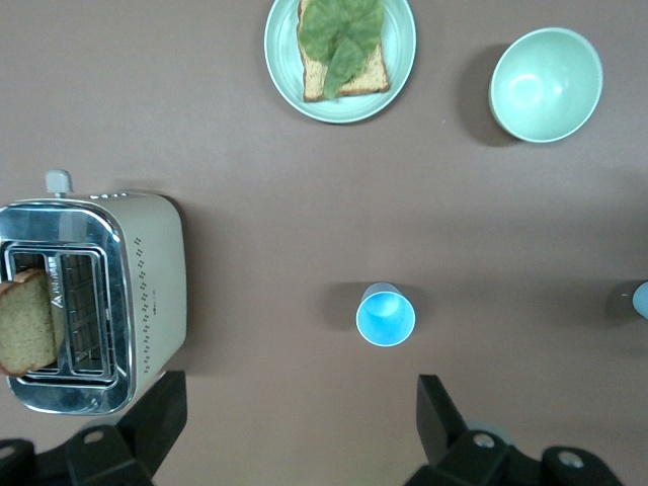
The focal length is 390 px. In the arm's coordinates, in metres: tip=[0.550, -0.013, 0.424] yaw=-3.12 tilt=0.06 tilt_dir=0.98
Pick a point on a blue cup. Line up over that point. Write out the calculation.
Blue cup: pixel (386, 318)
Spot straight below the gripper: (331, 249)
Gap right in the image ~ 0.081 m
Gap up in the image ~ -0.103 m
Image right, in the arm's axes = (cos(yaw), sin(yaw)) = (cos(-3.12), sin(-3.12)) = (-1.000, -0.022)
Image up, in the arm's axes = (-sin(yaw), cos(yaw)) = (0.022, -1.000)
Move = gap right * image right + gap up * image up = 0.081 * (-1.000, -0.022) + (-0.103) * (0.022, -1.000) = (-0.083, 0.101) m
Goal = tip + move = (0.550, -0.013) + (-0.083, 0.101) = (0.467, 0.088) m
Length of the move = sqrt((-0.083)**2 + 0.101**2) = 0.131 m
Already lined up (within 0.02 m)? 0.131 >= 0.02, so no
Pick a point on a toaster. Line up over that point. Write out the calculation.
Toaster: pixel (108, 250)
Spot straight below the gripper: (331, 249)
Gap right in the image ~ -0.234 m
Gap up in the image ~ 0.027 m
Image right, in the arm's axes = (cos(yaw), sin(yaw)) = (cos(-3.12), sin(-3.12)) = (-1.000, -0.022)
Image up, in the arm's axes = (-sin(yaw), cos(yaw)) = (0.022, -1.000)
Move = gap right * image right + gap up * image up = -0.234 * (-1.000, -0.022) + 0.027 * (0.022, -1.000) = (0.235, -0.022) m
Goal = tip + move = (0.550, -0.013) + (0.235, -0.022) = (0.785, -0.035) m
Length of the move = sqrt(0.235**2 + (-0.022)**2) = 0.236 m
Already lined up (within 0.02 m)? 0.236 >= 0.02, so no
